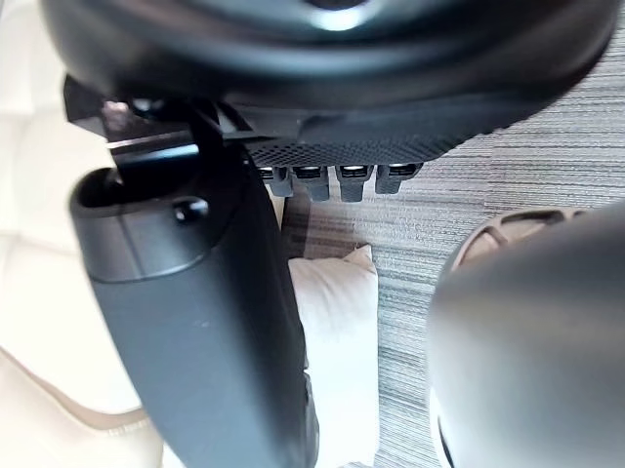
(1) Guess how far pixel [304, 395] is from the lens. In centimeters, please. Answer in JSON.
Solution: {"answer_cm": 8.1}
(2) For this image, determine the depth of pixel [512, 132]. In centimeters, please. Answer in JSON.
Solution: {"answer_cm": 52.5}
(3) Measure pixel [304, 395] to pixel [409, 193], straight line. In centimeters, please. Answer in JSON.
Solution: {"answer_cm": 55.9}
(4) Tell me how far into the scene pixel [520, 127] sits, measured from the camera. In centimeters, please. Answer in JSON.
Solution: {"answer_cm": 52.1}
(5) How far off is pixel [409, 193] from whoever took this picture (centimeters)? Answer in JSON.
Solution: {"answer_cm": 59.3}
(6) Determine whether pixel [345, 277] is positioned at a distance of less than 87 centimetres from the camera. Answer in JSON.
Solution: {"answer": true}
(7) What's the distance from my viewpoint to pixel [561, 400] (centimeters)? Answer in JSON.
Solution: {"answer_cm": 4.1}
